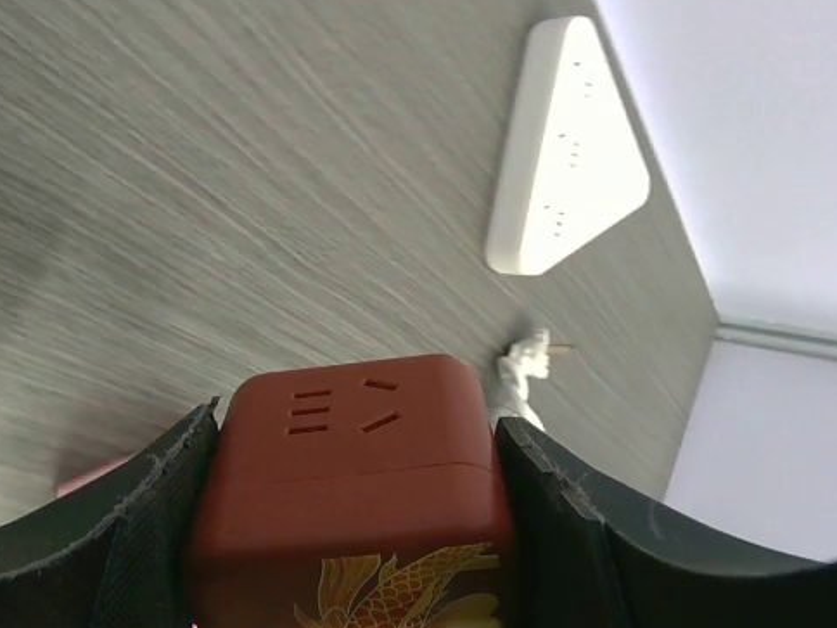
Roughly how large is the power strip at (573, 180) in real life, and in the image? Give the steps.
Actual size ≈ 12.9 cm
Opposite edges: (557, 261), (602, 46)
Size in pixels = √((602 - 557)² + (261 - 46)²) = 220 px
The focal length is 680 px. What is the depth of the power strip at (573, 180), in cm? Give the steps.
Distance = focal length × actual size / size in pixels = 680 × 12.9 / 220 = 39.9 cm
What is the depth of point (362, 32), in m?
0.298
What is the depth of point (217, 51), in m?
0.245
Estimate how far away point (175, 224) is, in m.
0.246
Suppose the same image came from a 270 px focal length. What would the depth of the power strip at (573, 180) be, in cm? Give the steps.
Distance = focal length × actual size / size in pixels = 270 × 12.9 / 220 = 15.8 cm
